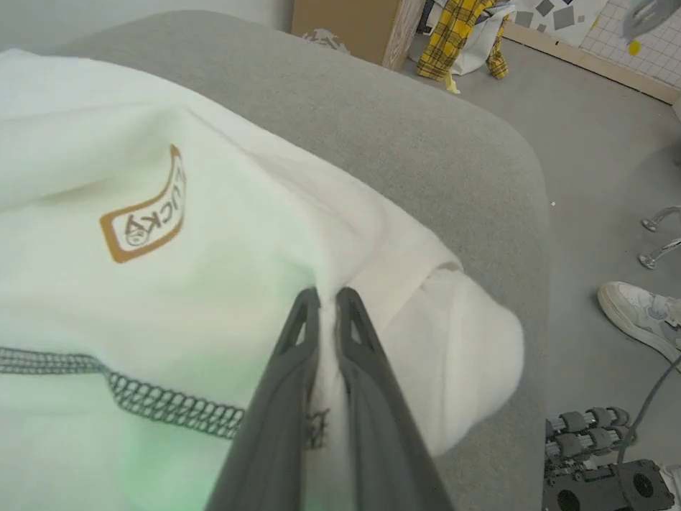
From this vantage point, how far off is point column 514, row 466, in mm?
Around 168 millimeters.
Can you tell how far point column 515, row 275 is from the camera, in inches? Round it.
Around 9 inches.
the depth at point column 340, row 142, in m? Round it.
Around 0.29 meters.
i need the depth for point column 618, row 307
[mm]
Around 823 millimeters.
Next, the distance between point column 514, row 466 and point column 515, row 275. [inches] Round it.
Around 5 inches.
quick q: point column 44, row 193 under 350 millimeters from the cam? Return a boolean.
True
